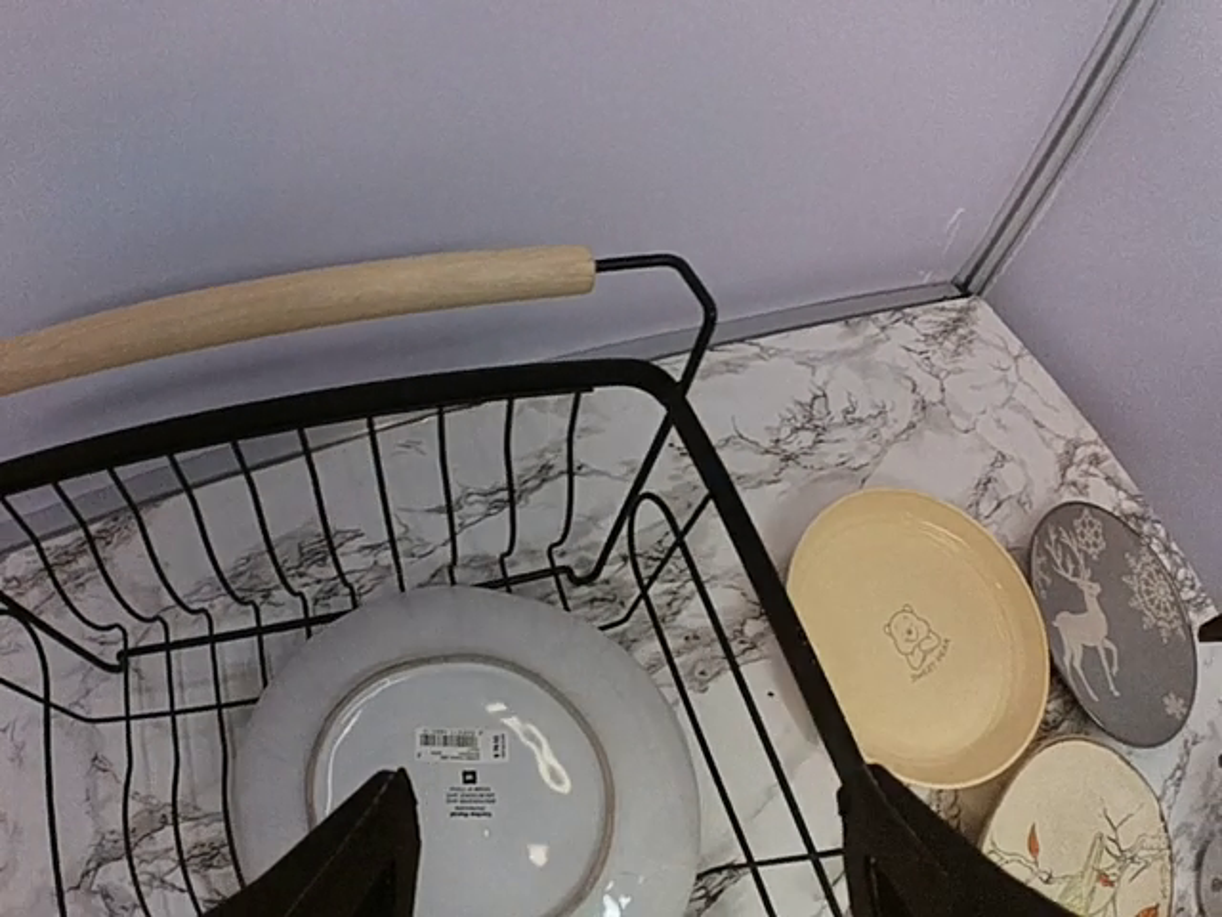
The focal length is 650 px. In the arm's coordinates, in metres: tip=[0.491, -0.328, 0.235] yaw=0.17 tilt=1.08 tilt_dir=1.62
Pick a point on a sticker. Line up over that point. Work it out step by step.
Sticker: at (468, 746)
Going straight down, the gripper lands at: (544, 856)
Error right in the image ≈ -0.033 m
Error up in the image ≈ 0.045 m
Image right, in the arm's axes = (cos(yaw), sin(yaw)) = (cos(0.17), sin(0.17)) = (0.986, 0.169)
Image up, in the arm's axes = (-sin(yaw), cos(yaw)) = (-0.169, 0.986)
Move = error right × image right + error up × image up = -0.033 × (0.986, 0.169) + 0.045 × (-0.169, 0.986) = (-0.040, 0.039) m
Goal = tip + move = (0.491, -0.328) + (-0.040, 0.039) = (0.451, -0.289) m
Distance to move = √((-0.040)² + 0.039²) = 0.056 m
Already lined up (within 0.02 m)? 0.056 ≥ 0.02, so no
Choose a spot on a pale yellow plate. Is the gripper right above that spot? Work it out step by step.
Pale yellow plate: at (919, 612)
Going straight down, the gripper lands at: (544, 856)
Error right in the image ≈ 0.238 m
Error up in the image ≈ 0.143 m
Image right, in the arm's axes = (cos(yaw), sin(yaw)) = (cos(0.17), sin(0.17)) = (0.986, 0.169)
Image up, in the arm's axes = (-sin(yaw), cos(yaw)) = (-0.169, 0.986)
Move = error right × image right + error up × image up = 0.238 × (0.986, 0.169) + 0.143 × (-0.169, 0.986) = (0.211, 0.181) m
Goal = tip + move = (0.491, -0.328) + (0.211, 0.181) = (0.702, -0.147) m
Distance to move = √(0.211² + 0.181²) = 0.278 m
Lined up (within 0.02 m)? 0.278 ≥ 0.02, so no
